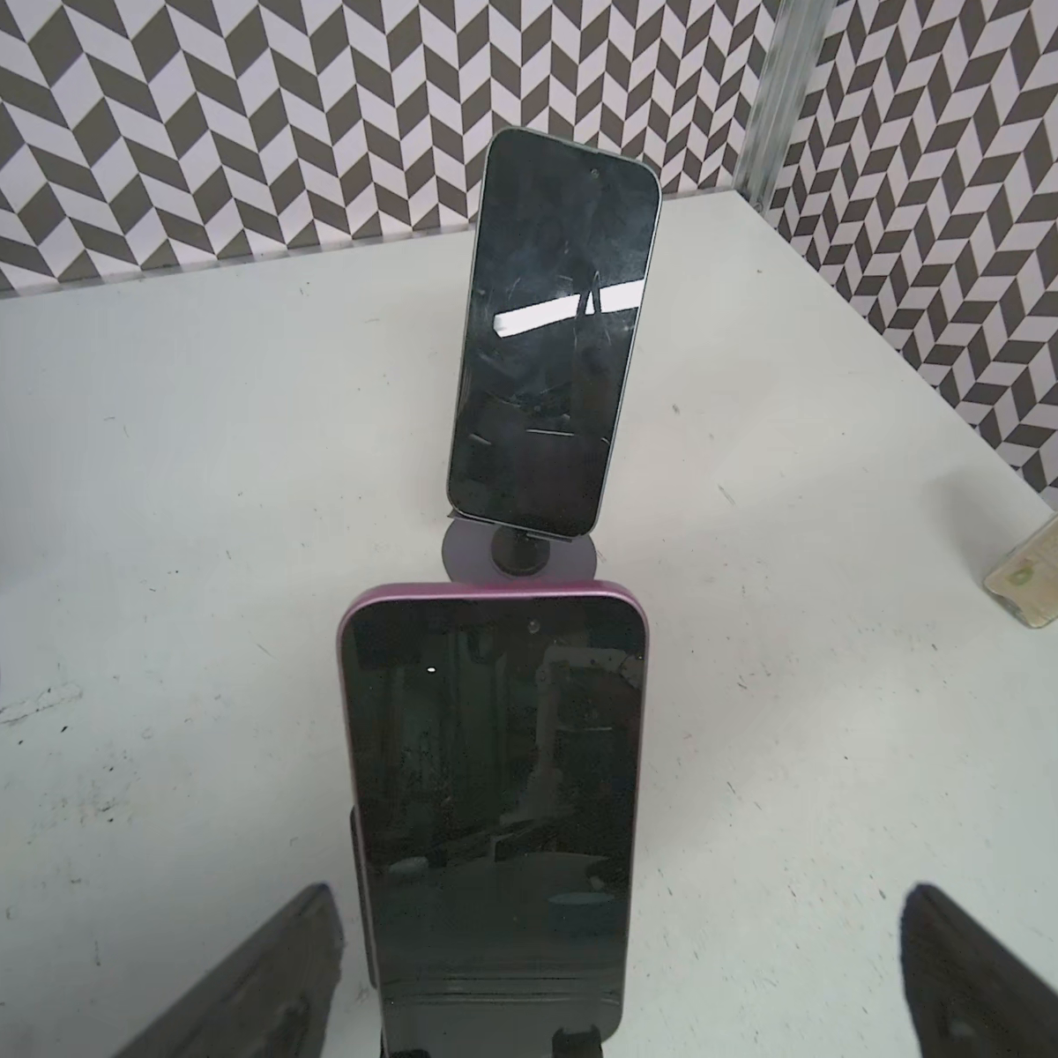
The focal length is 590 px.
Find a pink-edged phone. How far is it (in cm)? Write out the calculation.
Location: (491, 681)
Endpoints: (354, 822), (634, 819)
Apparent size = sqrt((634 - 354)**2 + (822 - 819)**2) = 280 px
Real size ~ 7.3 cm
Distance from the camera = focal length * real size / apparent size = 590 * 7.3 / 280 = 15.4 cm
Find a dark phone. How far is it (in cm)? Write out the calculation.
Location: (568, 218)
Endpoints: (466, 322), (631, 346)
Apparent size = sqrt((631 - 466)**2 + (346 - 322)**2) = 167 px
Real size ~ 7.0 cm
Distance from the camera = focal length * real size / apparent size = 590 * 7.0 / 167 = 24.7 cm
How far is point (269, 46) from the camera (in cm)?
38.3
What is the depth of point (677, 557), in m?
0.354
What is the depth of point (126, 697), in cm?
26.9
